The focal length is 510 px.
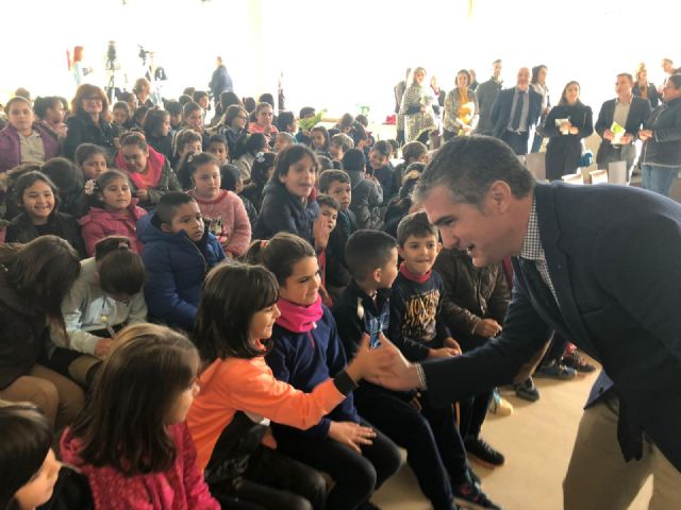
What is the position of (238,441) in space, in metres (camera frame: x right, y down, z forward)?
(-0.30, 0.55, 1.51)

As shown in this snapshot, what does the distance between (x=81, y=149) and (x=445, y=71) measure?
894cm

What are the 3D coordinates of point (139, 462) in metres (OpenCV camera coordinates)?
(-0.45, 0.47, 1.14)

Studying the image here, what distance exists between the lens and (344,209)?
3.45 meters

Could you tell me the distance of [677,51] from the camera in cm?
823

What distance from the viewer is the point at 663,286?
0.91m

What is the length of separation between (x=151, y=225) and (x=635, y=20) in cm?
938

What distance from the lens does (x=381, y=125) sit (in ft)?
37.0

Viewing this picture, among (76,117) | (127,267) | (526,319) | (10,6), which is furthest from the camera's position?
(10,6)

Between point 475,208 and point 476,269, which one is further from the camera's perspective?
point 476,269

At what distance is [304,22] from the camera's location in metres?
11.9

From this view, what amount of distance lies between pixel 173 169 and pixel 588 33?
8.13 metres

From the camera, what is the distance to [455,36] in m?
10.5

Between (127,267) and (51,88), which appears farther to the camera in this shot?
(51,88)

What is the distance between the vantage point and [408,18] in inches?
431

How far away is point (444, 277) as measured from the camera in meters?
2.44

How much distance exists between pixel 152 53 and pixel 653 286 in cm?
1098

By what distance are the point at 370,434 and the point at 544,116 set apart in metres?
6.50

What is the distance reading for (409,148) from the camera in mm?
4664

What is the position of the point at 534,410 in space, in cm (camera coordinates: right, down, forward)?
(94, 75, 246)

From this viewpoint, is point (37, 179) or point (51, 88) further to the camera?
point (51, 88)

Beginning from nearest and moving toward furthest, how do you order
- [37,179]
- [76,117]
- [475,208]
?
[475,208] → [37,179] → [76,117]

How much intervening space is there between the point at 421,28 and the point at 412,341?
33.6 ft
